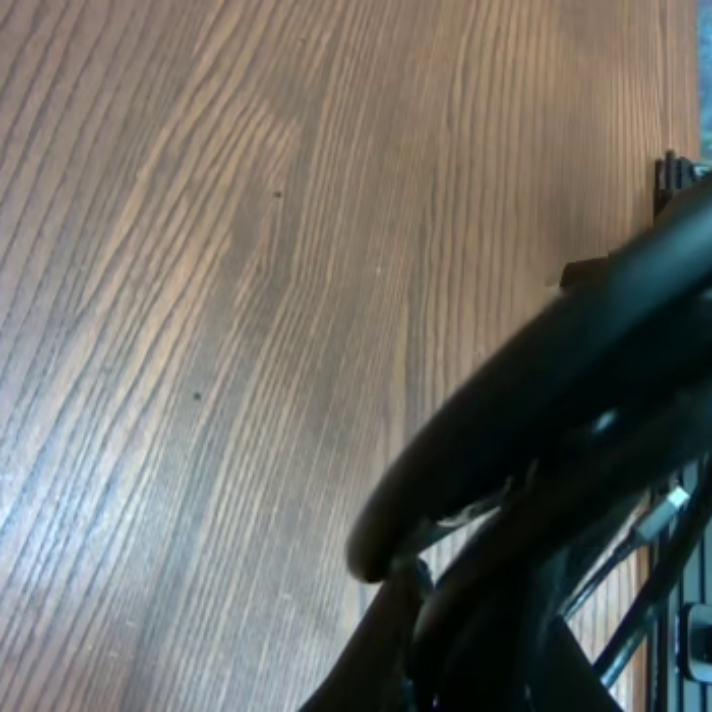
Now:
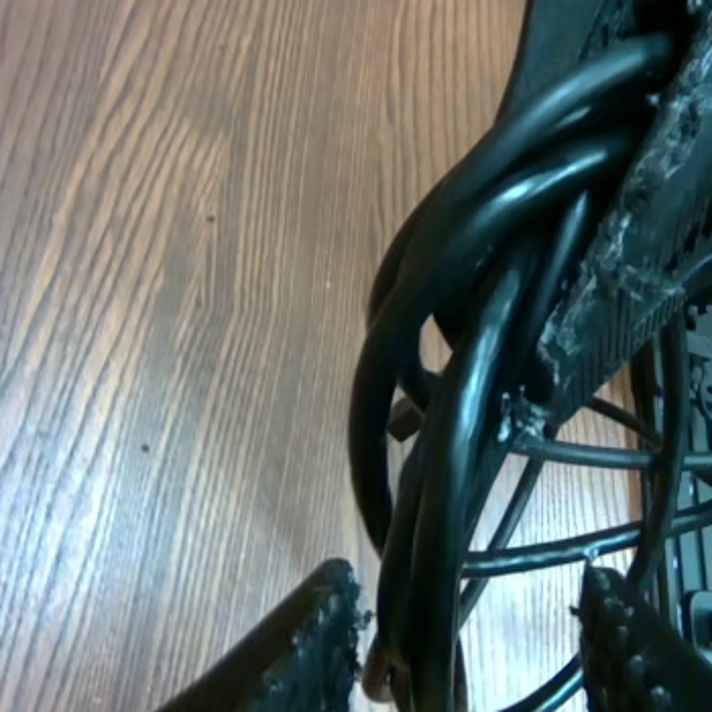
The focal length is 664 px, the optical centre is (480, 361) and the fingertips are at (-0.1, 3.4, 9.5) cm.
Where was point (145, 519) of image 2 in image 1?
[190, 462]
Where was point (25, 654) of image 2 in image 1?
[69, 570]
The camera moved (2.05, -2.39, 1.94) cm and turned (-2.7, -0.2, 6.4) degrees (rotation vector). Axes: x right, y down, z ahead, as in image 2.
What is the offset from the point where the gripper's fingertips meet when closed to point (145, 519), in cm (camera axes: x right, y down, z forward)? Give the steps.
Same point in image 1: (190, 462)
Lens distortion: small
With the camera's turn undone = (190, 462) rotated by (2.7, 0.2, -6.4) degrees = (206, 461)
Parallax in x = 206 - 145 = 61 px
Pixels from centre = 206 - 480 = -274 px
Depth = (focal length · move right - pixels from centre · move ahead) / parallax = (664 · 2.05 - (-274) · 1.94) / 61 = (1361.2 - (-531.56)) / 61 = 1892.76 / 61 = 31.0 cm
Right of the camera ≈ -15.8 cm
Down from the camera ≈ 7.5 cm
From the fingertips = (right, down, depth) - fingertips = (-15.8, 7.5, 31.0) - (-0.1, 3.4, 9.5) = (-15.7, 4.1, 21.5) cm
Between the fingers? no
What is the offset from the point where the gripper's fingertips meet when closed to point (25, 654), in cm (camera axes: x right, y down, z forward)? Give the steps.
Same point in image 1: (69, 570)
Lens distortion: small
With the camera's turn undone = (69, 570) rotated by (2.7, 0.2, -6.4) degrees = (102, 579)
Parallax in x = 102 - 25 = 77 px
Pixels from centre = 102 - 480 = -378 px
Depth = (focal length · move right - pixels from centre · move ahead) / parallax = (664 · 2.05 - (-378) · 1.94) / 77 = (1361.2 - (-733.32)) / 77 = 2094.52 / 77 = 27.2 cm
Right of the camera ≈ -18.9 cm
Down from the camera ≈ 12.1 cm
From the fingertips = (right, down, depth) - fingertips = (-18.9, 12.1, 27.2) - (-0.1, 3.4, 9.5) = (-18.8, 8.7, 17.7) cm
Between the fingers? no
